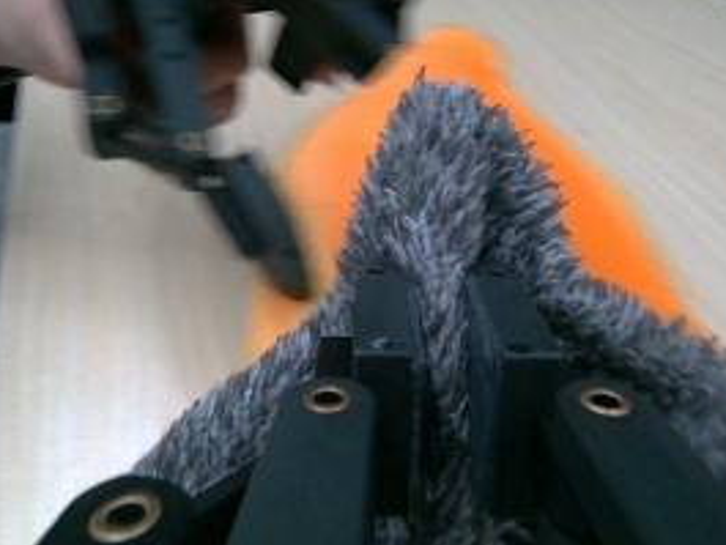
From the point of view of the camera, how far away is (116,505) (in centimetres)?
5.8

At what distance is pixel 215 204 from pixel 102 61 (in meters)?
0.043

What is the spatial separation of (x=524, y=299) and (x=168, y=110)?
0.333ft

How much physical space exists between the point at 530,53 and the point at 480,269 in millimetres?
407

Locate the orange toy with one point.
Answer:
(598, 225)

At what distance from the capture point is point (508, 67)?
43.6 cm

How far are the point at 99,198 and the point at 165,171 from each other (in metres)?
0.197

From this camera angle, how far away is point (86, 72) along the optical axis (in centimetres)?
14.2

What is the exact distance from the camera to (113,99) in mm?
142

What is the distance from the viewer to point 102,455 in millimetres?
225

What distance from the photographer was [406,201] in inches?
4.18

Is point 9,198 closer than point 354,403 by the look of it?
No

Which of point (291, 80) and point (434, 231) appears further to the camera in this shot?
point (291, 80)

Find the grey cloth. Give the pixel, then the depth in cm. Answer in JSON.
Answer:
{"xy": [450, 206], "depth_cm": 10.2}

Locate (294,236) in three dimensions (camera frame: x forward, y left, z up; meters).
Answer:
(0.147, 0.017, 0.009)

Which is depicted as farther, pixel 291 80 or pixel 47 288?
pixel 47 288

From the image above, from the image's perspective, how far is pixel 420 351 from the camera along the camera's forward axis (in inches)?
3.26

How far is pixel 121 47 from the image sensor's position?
16.1 cm

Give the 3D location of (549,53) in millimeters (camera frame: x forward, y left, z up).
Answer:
(453, -144, 170)
